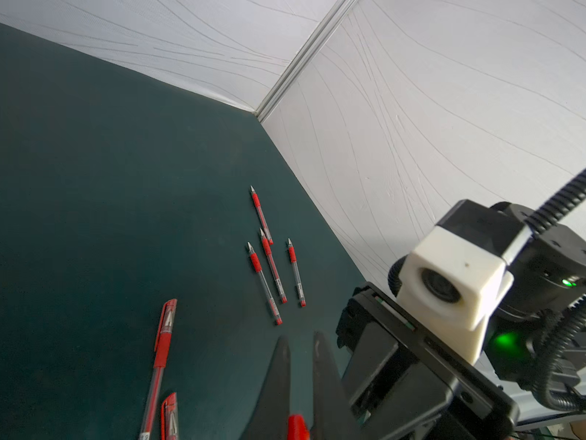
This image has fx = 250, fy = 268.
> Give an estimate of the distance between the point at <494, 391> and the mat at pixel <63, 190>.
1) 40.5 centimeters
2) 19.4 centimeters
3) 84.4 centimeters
1) 40.5 centimeters
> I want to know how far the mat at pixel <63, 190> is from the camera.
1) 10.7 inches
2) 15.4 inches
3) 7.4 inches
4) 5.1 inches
1) 10.7 inches
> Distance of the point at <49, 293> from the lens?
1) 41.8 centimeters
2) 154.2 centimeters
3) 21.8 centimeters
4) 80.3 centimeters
3) 21.8 centimeters
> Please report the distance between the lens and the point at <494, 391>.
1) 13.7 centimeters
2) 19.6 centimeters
1) 13.7 centimeters
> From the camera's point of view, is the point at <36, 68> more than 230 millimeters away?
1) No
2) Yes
2) Yes
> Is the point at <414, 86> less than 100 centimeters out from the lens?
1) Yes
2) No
1) Yes
